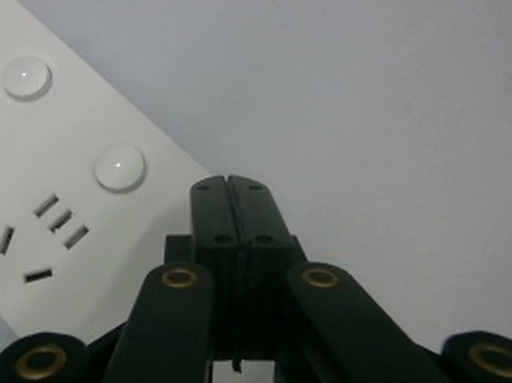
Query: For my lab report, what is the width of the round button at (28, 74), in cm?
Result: 1.5 cm
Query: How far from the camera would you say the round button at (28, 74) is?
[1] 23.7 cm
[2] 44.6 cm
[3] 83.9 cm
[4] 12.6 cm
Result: [4]
